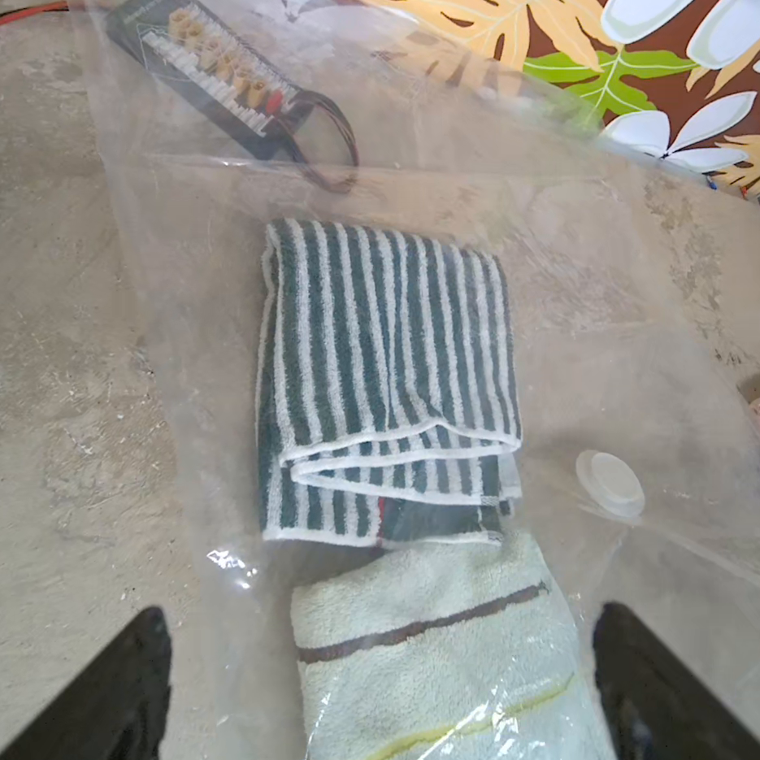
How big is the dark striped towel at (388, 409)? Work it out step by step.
Real size ≈ 19.9 cm
Edge pixels: (383, 544), (397, 231)
Size in the image = √((397 − 383)² + (544 − 231)²) = 313 px
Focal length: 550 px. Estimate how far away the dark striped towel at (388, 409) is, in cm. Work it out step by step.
Distance from the camera = focal length × real size / size in the image = 550 × 19.9 / 313 = 35.0 cm
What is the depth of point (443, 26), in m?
0.520
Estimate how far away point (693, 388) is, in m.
0.548
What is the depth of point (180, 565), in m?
0.294
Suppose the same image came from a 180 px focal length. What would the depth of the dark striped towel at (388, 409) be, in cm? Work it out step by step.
Distance from the camera = focal length × real size / size in the image = 180 × 19.9 / 313 = 11.4 cm
